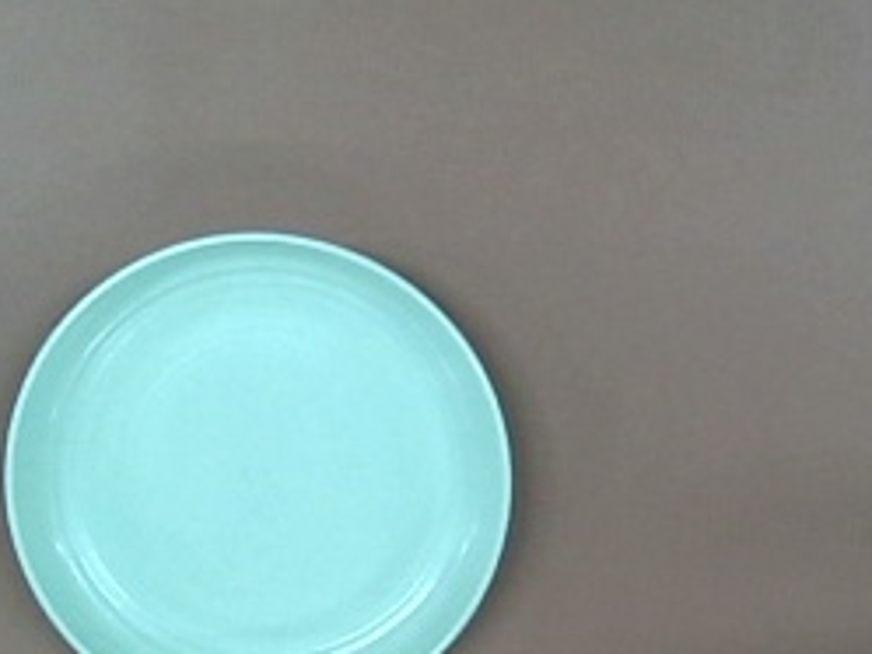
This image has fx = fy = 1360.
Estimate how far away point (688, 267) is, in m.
0.553
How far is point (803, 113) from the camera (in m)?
0.547
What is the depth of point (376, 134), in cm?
54.1
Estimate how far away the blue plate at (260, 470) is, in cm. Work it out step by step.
True size ~ 19.8 cm
Opposite edges: (5, 480), (509, 480)
Size in the image = 509 - 5 = 504 px
Depth = focal length * true size / size in the image = 1360 * 19.8 / 504 = 53.4 cm
